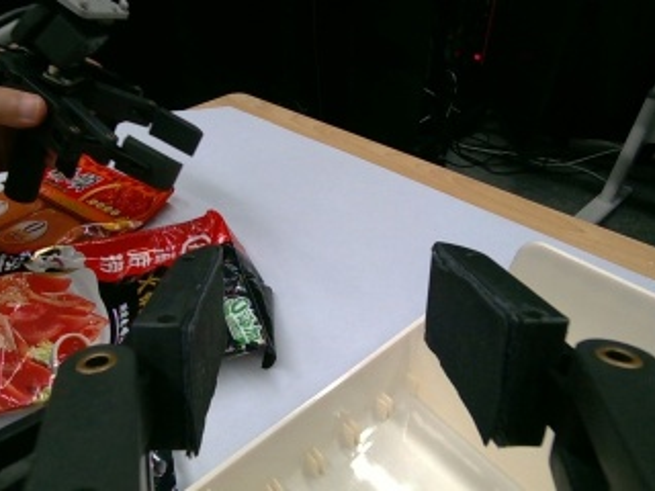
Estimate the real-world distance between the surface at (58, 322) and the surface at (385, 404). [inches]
8.3
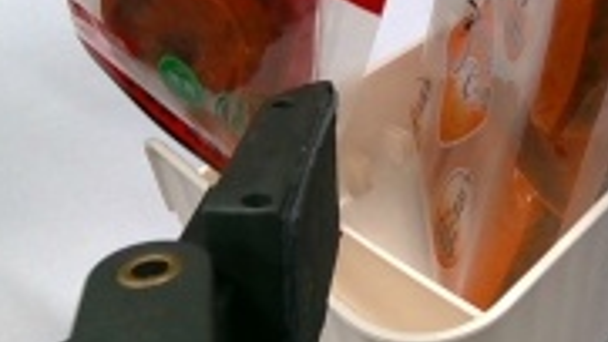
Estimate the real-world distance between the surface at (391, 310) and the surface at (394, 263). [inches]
0.9
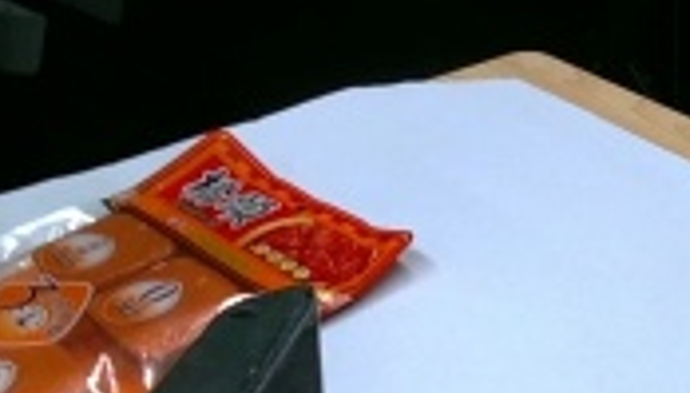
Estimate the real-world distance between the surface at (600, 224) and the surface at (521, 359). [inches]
4.7
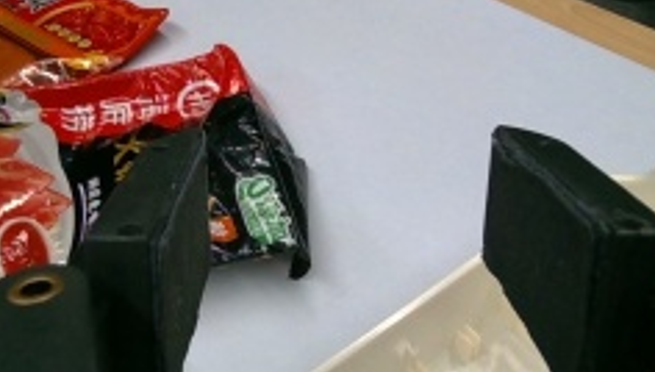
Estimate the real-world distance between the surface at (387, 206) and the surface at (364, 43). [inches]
5.6
